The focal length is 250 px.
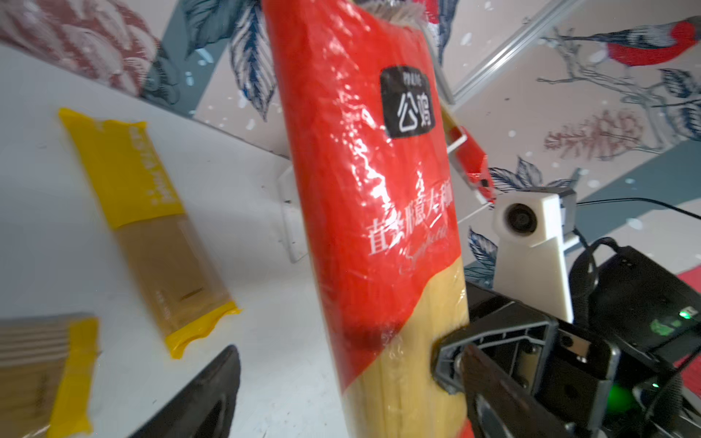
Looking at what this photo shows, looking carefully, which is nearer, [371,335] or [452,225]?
[371,335]

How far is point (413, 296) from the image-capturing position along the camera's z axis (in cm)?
11.2

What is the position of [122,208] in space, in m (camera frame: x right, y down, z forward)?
(-0.264, -0.006, 0.287)

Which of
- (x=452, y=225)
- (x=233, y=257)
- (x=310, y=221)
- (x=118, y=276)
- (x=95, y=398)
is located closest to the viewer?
(x=310, y=221)

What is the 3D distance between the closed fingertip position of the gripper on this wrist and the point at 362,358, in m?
0.014

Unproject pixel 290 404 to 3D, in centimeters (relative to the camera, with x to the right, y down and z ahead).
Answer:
(-8.0, 24.3, 33.5)

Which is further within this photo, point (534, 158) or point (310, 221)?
point (534, 158)

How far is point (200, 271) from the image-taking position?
31.1 centimetres

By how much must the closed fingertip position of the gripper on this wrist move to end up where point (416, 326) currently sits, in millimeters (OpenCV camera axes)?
(32, -2, 21)

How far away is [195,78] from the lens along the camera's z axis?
0.461 meters

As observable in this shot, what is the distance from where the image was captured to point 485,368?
0.078 metres

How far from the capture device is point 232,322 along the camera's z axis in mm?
335

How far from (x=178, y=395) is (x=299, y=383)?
347 mm

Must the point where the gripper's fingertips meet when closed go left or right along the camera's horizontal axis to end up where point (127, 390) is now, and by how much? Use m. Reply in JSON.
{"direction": "left", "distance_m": 0.206}

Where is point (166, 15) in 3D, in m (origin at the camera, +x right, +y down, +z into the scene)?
(-0.281, -0.285, 0.378)

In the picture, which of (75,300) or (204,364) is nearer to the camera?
(75,300)

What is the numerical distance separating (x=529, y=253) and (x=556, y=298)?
0.030 m

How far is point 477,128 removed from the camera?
72.7 centimetres

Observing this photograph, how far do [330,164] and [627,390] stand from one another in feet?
0.922

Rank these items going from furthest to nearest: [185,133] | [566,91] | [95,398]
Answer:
[566,91]
[185,133]
[95,398]

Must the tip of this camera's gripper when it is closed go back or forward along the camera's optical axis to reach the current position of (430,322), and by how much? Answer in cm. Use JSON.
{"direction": "forward", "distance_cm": 2.7}

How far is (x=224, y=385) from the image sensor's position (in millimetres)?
83

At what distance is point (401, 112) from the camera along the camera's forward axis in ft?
0.319

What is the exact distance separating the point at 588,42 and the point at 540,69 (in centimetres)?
9.9

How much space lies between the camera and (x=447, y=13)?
22.13 inches

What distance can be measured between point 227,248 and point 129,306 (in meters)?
0.140

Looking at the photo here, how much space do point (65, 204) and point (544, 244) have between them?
45.1cm
